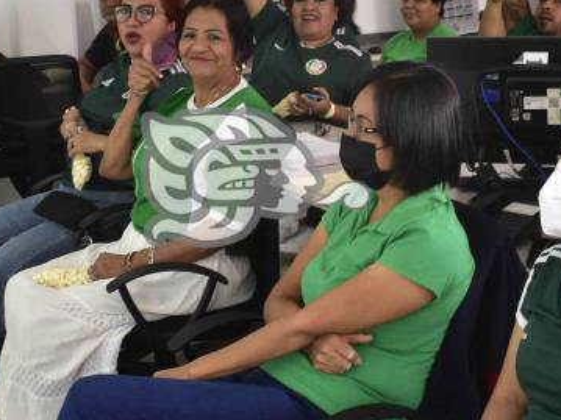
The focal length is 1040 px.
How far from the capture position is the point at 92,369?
2509mm

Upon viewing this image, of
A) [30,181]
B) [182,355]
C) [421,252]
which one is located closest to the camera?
[421,252]

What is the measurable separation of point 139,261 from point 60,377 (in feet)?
1.11

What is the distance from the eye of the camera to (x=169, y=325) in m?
2.54

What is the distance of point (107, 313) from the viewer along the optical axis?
8.24 ft

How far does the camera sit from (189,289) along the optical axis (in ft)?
8.25

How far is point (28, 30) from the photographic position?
5125 millimetres

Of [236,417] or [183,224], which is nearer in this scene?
[236,417]

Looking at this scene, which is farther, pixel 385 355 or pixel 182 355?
pixel 182 355

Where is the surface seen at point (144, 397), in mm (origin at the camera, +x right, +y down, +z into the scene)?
(-242, 333, 1865)

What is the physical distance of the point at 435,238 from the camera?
1833 mm

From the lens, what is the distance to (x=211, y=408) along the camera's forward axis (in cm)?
184

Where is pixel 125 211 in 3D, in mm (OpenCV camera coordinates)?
(-443, 4, 2980)

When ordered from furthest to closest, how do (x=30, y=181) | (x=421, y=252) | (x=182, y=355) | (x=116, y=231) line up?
(x=30, y=181) → (x=116, y=231) → (x=182, y=355) → (x=421, y=252)

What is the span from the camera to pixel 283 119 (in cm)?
344

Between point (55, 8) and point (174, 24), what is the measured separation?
2.33 meters

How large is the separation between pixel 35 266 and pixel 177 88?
670 millimetres

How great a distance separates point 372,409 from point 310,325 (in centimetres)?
22

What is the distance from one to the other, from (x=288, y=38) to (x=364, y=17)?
2374 mm

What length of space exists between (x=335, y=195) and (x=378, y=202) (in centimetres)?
49

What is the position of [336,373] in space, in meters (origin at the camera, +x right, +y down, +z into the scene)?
(0.10, 0.29, 1.89)

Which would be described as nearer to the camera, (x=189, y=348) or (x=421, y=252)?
(x=421, y=252)

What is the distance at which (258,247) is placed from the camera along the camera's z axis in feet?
8.56
